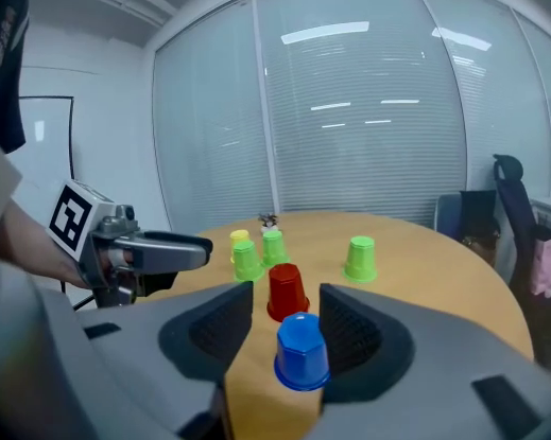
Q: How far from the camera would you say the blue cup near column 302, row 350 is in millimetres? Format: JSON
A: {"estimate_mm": 123}
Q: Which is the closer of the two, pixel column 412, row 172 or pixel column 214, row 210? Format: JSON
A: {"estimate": "pixel column 412, row 172"}
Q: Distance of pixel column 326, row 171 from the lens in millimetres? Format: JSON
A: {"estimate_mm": 781}
